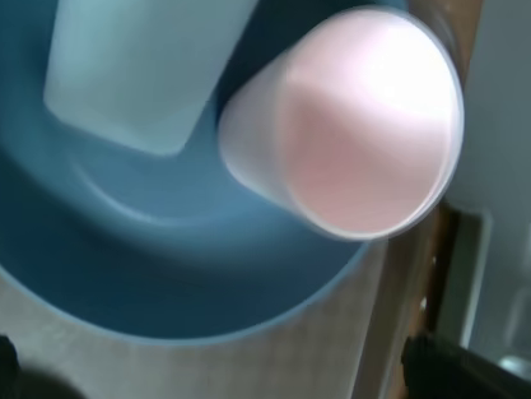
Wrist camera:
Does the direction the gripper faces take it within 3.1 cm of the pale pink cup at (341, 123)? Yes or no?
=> No
